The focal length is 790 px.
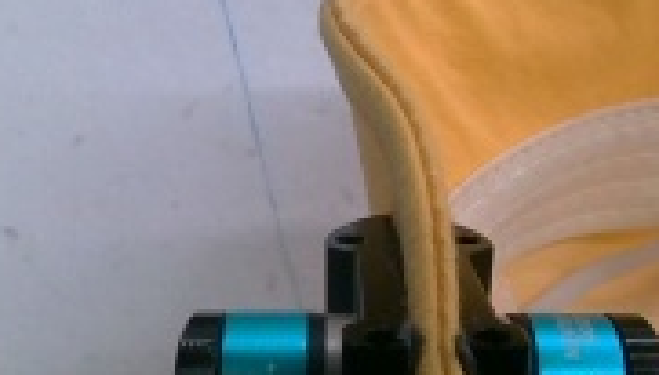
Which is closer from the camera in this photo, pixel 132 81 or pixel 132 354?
pixel 132 354

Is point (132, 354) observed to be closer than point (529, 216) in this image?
Yes

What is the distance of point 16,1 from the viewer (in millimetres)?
221

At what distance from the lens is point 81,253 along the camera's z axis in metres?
0.17

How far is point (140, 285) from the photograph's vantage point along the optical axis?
17.3cm

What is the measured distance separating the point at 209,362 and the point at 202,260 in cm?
9.6

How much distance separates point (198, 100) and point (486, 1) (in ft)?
0.26

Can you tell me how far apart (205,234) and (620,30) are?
0.347ft

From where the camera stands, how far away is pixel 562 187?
19.2cm

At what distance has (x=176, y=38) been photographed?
0.23m

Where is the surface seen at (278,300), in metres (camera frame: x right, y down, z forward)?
(-0.012, 0.026, 0.178)

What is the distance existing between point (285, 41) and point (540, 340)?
0.537 ft

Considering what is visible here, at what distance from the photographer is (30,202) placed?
0.18 meters

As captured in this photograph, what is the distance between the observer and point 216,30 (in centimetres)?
23.1

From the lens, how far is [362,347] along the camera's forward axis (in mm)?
82

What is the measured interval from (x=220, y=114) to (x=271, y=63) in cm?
2.6

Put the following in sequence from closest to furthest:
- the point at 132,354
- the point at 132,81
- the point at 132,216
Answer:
the point at 132,354
the point at 132,216
the point at 132,81

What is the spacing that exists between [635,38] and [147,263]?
0.401 feet

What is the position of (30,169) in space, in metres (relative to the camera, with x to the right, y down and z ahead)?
(-0.070, -0.004, 0.187)

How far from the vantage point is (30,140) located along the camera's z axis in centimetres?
19.2

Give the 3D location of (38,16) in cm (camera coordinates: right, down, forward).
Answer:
(-8.0, -4.7, 22.0)

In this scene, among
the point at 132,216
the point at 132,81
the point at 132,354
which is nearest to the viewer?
the point at 132,354
